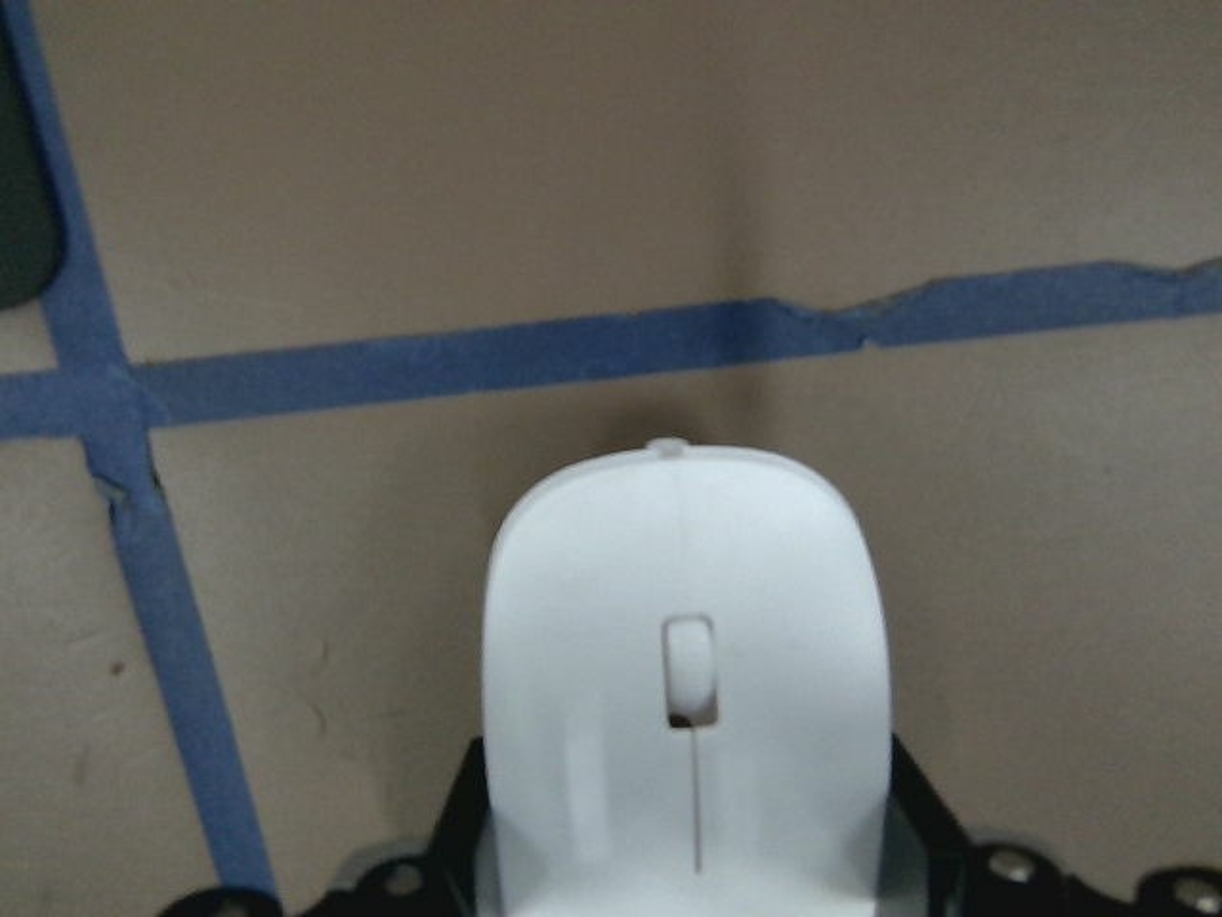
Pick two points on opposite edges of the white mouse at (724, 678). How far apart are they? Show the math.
Actual size ≈ 5.8 cm
Endpoints: (484, 678), (886, 678)
Size in the image = 886 − 484 = 402 px
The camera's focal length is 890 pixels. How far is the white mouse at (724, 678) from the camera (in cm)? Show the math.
Distance from the camera = focal length × actual size ÷ size in the image = 890 × 5.8 ÷ 402 = 12.8 cm
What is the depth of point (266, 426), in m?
0.14
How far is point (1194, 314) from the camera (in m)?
0.14
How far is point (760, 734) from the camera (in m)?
0.13
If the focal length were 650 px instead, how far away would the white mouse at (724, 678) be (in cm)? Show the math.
Distance from the camera = focal length × actual size ÷ size in the image = 650 × 5.8 ÷ 402 = 9.4 cm
